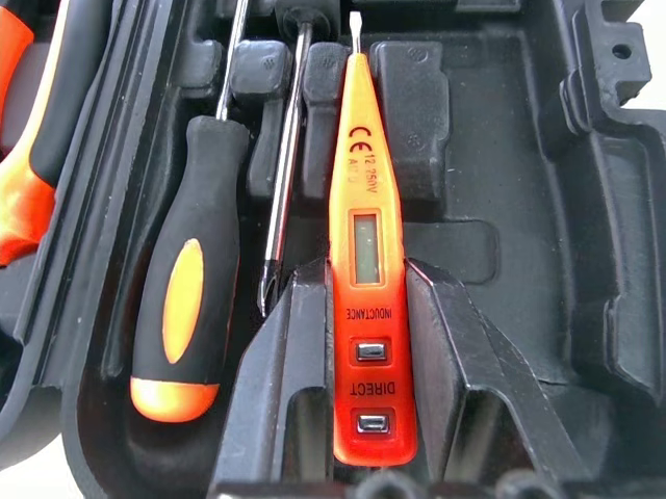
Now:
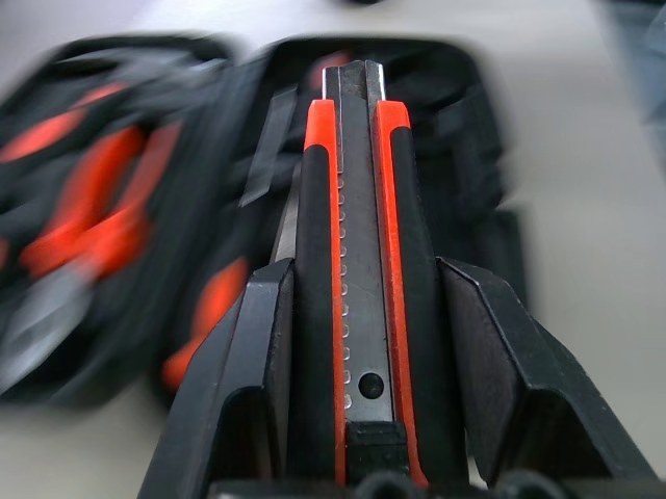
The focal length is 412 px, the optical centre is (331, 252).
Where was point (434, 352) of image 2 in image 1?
on the gripper
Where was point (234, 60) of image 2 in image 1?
out of view
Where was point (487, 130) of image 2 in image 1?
out of view
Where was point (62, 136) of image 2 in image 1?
out of view
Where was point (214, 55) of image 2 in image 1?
out of view
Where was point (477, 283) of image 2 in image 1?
on the gripper
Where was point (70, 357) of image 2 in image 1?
out of view
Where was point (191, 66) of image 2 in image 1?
out of view
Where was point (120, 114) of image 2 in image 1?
out of view
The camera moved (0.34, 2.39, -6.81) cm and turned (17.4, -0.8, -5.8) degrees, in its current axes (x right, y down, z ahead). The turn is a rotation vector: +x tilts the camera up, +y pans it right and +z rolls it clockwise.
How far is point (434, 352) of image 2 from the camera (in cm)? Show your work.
Match in image 1: it moves with the camera, so can't triangulate
Estimated depth ~ 7.8 cm
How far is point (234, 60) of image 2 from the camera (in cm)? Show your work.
Match in image 1: out of view, so can't triangulate
Estimated depth ~ 26.2 cm
